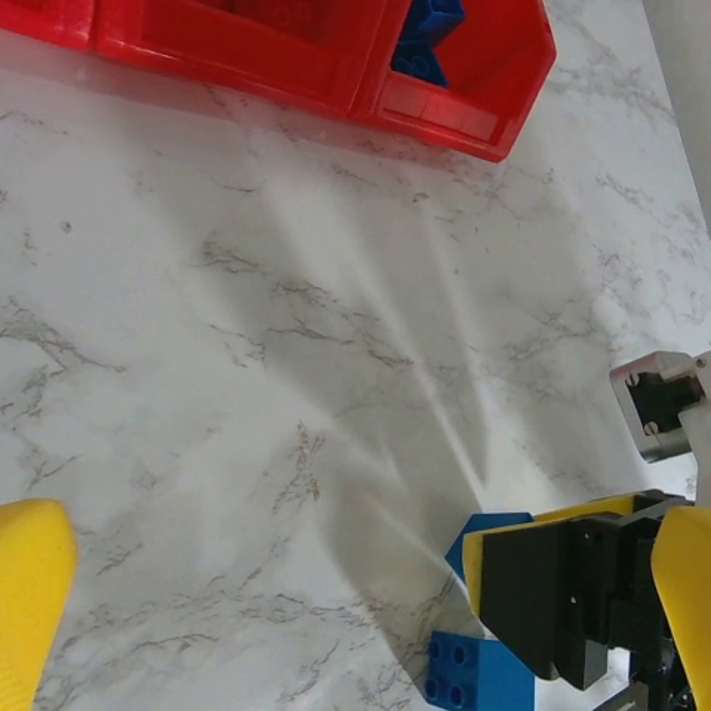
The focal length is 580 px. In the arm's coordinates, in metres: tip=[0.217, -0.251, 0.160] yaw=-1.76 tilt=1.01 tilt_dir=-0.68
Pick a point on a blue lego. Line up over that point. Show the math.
Blue lego: at (476, 674)
Going straight down, the gripper lands at: (117, 538)
Gap right in the image ≈ 0.149 m
Gap up in the image ≈ -0.053 m
Image right, in the arm's axes = (cos(yaw), sin(yaw)) = (cos(-1.76), sin(-1.76)) = (-0.188, -0.982)
Image up, in the arm's axes = (-sin(yaw), cos(yaw)) = (0.982, -0.188)
Move = gap right × image right + gap up × image up = 0.149 × (-0.188, -0.982) + (-0.053) × (0.982, -0.188) = (-0.080, -0.136) m
Target = tip + move = (0.217, -0.251) + (-0.080, -0.136) = (0.137, -0.387) m
Distance to move = √((-0.080)² + (-0.136)²) = 0.158 m
Lined up before moving (within 0.02 m)? 0.158 ≥ 0.02, so no
